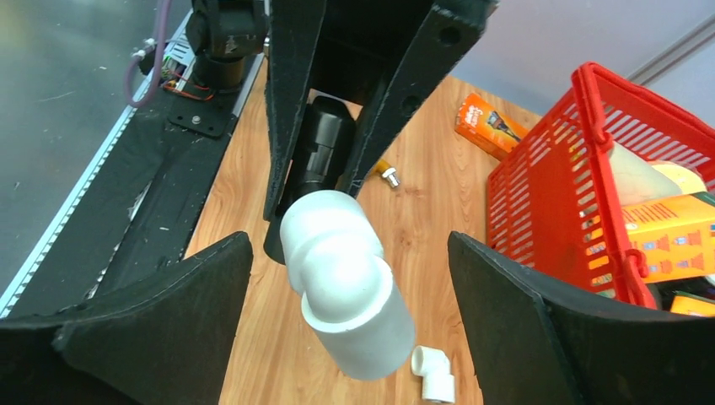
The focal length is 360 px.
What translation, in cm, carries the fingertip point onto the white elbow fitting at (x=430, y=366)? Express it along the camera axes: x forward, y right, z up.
26.9, 9.5, -17.5
